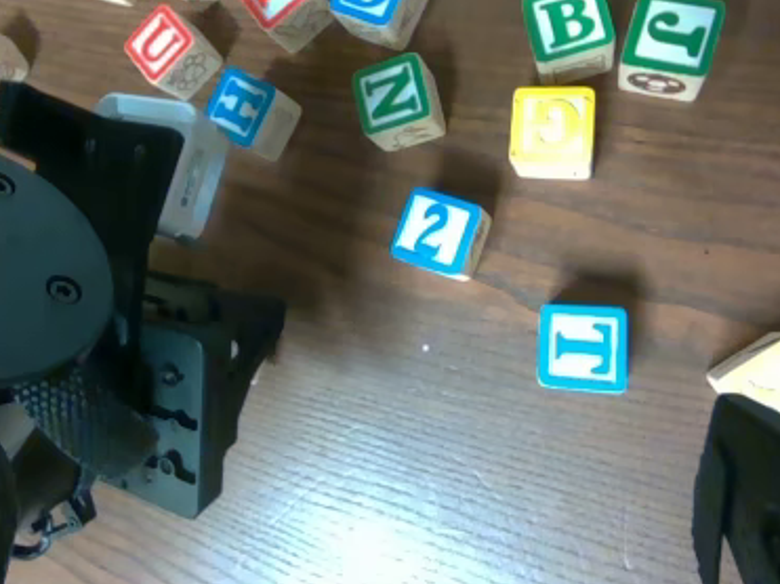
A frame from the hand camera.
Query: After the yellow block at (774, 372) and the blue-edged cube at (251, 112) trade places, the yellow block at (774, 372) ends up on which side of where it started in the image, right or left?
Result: left
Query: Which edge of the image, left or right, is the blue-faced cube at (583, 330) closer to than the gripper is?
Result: right
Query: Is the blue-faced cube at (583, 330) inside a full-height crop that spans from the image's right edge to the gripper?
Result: yes
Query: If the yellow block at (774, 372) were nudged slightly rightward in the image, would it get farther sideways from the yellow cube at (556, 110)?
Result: yes
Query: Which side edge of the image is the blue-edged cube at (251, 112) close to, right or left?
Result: left
